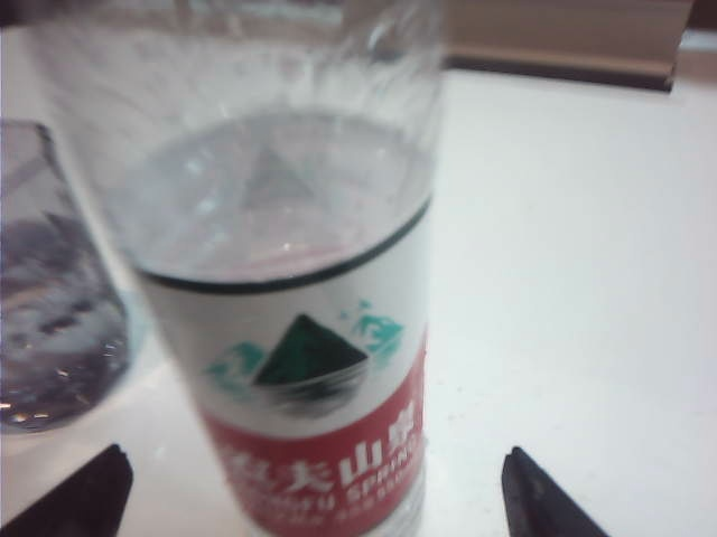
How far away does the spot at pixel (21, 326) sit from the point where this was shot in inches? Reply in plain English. I'd say 7.3 inches.
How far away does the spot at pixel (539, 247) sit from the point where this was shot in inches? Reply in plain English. I'd say 11.2 inches.
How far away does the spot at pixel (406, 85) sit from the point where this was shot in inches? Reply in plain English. I'd say 19.0 inches.
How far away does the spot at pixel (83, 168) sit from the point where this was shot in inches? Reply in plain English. I'd say 15.0 inches.
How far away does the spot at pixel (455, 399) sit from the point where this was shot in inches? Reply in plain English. I'd say 8.2 inches.
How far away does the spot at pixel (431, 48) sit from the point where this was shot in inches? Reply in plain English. I'd say 22.6 inches.
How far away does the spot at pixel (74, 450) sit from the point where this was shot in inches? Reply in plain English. It's roughly 7.9 inches from the lens.
